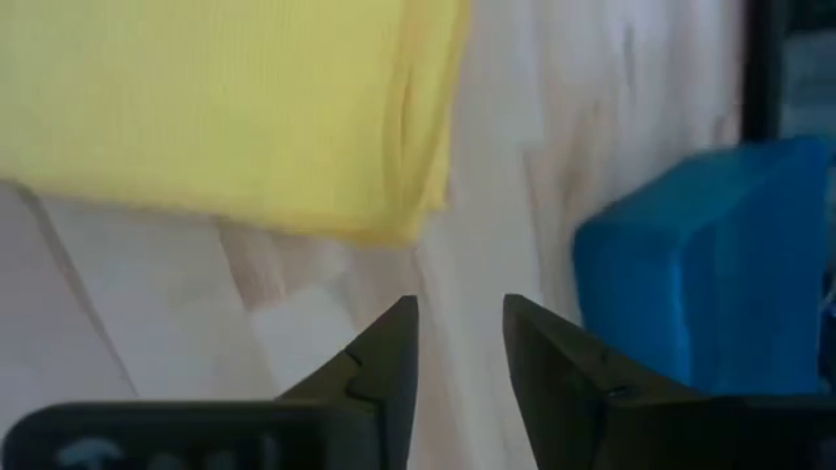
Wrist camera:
* **alignment offset from the gripper's centerline to the yellow towel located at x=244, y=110:** Left 7 centimetres, up 5 centimetres.
* **remaining stroke from the jaw tips to the yellow towel:** 6 centimetres.
